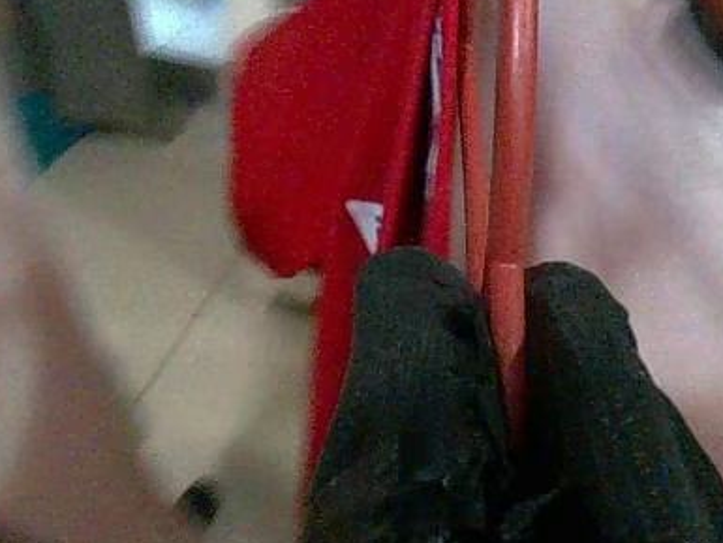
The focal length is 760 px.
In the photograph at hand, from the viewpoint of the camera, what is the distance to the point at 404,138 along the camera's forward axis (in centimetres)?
14.5

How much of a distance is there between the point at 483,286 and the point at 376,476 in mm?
28

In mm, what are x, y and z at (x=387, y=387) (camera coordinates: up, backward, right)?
(-10, -67, 2)

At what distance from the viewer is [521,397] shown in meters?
0.08

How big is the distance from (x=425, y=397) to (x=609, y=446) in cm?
1.6

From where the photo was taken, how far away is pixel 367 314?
0.07m

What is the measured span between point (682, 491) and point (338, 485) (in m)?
0.03

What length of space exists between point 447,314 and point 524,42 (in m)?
0.03

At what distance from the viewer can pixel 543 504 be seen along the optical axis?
6.5cm

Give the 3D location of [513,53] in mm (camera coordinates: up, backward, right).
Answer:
(24, -81, 17)

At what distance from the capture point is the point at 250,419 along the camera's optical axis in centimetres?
98.6

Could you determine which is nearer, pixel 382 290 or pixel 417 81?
pixel 382 290

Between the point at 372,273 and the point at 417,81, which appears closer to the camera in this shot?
the point at 372,273

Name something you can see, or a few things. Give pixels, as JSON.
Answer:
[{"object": "red hanger", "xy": [511, 57]}]

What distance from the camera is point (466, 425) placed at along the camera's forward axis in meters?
0.07

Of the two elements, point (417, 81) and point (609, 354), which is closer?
point (609, 354)

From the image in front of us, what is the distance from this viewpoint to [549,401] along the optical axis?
0.234 ft

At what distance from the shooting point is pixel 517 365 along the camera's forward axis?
3.09 inches
